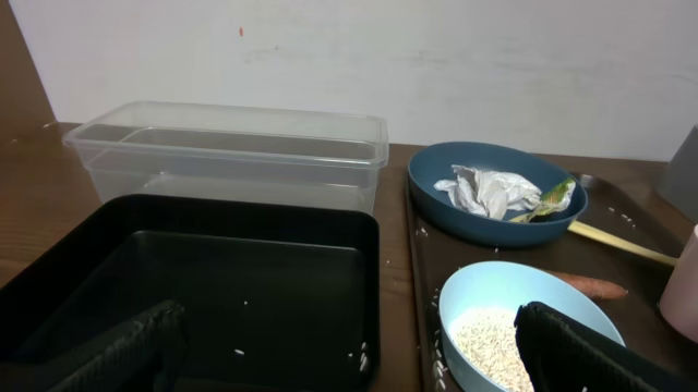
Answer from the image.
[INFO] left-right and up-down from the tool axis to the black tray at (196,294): left: 5.2 inches, then down: 5.4 inches
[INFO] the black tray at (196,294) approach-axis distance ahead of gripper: 6.5 inches
